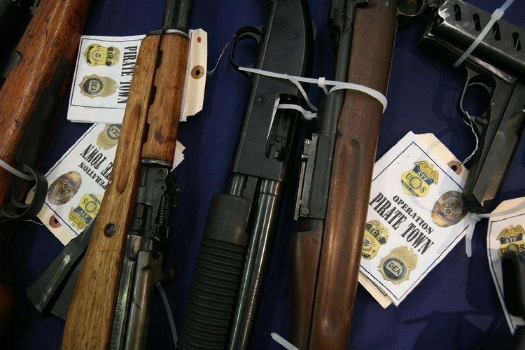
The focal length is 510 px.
Estimate how far the paper card at (x=412, y=214) lies from the white cable tie at (x=316, y=82) in the physical scene. Reply in plain English.

Going straight from the white cable tie at (x=316, y=82) to the paper card at (x=412, y=214) covers 16.8cm.

From the camera, how far is the spot at pixel (x=519, y=56)? Reply in plain English.

The spot at pixel (x=519, y=56) is at a depth of 49.5cm.

In the actual world, the trigger guard at (x=465, y=88) is how far from the spot at pixel (x=166, y=123)? Reply in plain English.

The distance of the trigger guard at (x=465, y=88) from the spot at pixel (x=166, y=123) is about 31.2cm.

How do the white cable tie at (x=316, y=82) and the spot at pixel (x=79, y=74) compare, which is closer to the camera? Reply in plain English.

Weighing the white cable tie at (x=316, y=82) against the spot at pixel (x=79, y=74) for camera distance, the nearer is the white cable tie at (x=316, y=82).

